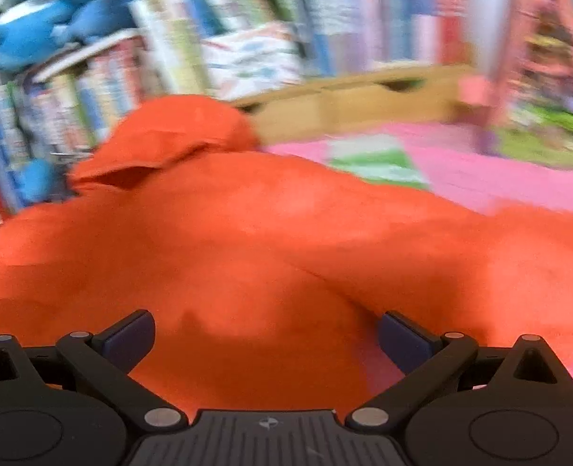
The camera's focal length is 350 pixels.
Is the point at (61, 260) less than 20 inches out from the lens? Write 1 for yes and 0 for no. 1
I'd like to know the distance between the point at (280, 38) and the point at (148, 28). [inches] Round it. 9
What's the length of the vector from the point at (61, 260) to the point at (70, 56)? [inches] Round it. 14
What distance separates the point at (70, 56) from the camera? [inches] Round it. 17
